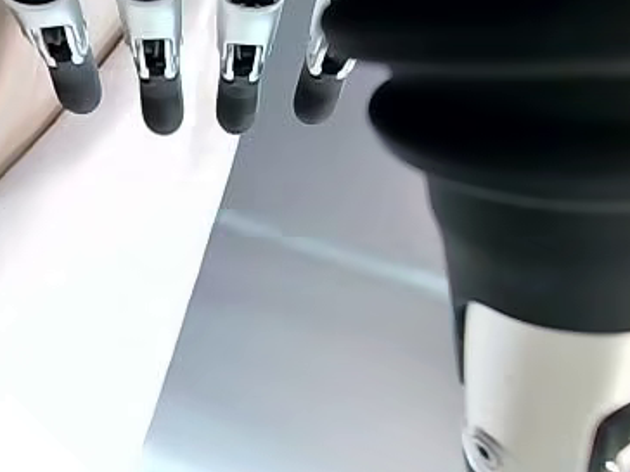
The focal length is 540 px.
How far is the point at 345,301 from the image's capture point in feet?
4.222

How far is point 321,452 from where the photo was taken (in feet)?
4.158

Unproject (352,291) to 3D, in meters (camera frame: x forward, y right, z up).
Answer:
(1.290, 0.082, -0.131)

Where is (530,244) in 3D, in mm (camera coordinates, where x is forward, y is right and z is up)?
(92, 33, -1)

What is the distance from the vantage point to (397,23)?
2.87 inches

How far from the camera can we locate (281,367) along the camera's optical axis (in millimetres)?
1261

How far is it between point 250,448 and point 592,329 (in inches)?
49.44

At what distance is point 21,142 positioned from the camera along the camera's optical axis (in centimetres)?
39.2

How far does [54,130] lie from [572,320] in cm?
43.3

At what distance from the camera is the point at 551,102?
75 mm

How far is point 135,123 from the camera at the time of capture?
511 mm

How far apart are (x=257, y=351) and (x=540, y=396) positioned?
46.37 inches

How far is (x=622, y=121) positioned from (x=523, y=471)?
9.4 centimetres

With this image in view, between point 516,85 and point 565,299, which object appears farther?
point 565,299

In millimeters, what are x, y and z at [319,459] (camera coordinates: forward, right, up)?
(1266, 6, -518)

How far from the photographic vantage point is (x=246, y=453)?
1.242 metres

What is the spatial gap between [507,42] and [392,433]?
4.345ft

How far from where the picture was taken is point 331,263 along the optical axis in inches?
50.65

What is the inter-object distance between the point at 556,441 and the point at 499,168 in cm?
7.4
